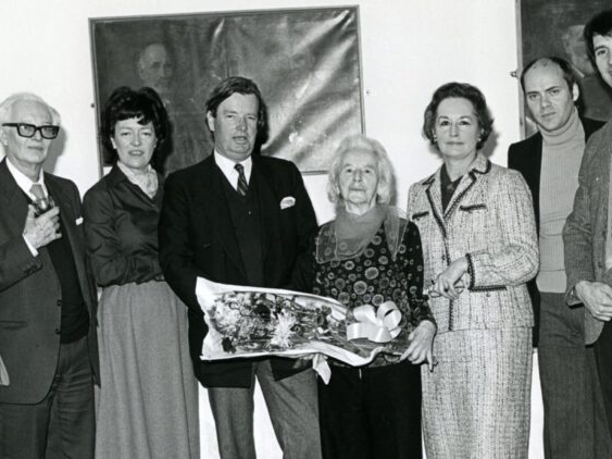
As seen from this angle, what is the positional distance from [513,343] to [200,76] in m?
2.50

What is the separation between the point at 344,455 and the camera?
3.13 m

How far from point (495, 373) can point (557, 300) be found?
0.56 meters

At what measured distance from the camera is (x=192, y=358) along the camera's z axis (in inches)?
137

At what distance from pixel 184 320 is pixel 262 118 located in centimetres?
99

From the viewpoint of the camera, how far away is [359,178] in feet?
10.8

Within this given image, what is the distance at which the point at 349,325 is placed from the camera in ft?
10.1

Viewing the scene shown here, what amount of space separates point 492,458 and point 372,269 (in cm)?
88

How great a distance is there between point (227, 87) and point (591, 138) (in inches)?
60.9

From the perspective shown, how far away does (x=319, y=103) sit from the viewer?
15.5 feet

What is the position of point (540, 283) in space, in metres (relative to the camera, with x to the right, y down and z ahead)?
(1.05, 0.24, 3.57)

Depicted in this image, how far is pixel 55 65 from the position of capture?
473 cm

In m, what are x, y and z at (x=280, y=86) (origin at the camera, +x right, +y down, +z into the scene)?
(-0.15, -0.85, 4.72)

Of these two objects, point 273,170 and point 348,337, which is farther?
point 273,170

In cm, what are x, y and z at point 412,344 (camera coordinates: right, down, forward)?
(42, 45, 311)

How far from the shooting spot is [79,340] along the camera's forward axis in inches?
136

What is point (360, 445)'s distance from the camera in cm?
312

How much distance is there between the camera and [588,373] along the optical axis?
3512 mm

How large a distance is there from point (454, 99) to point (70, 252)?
179 centimetres
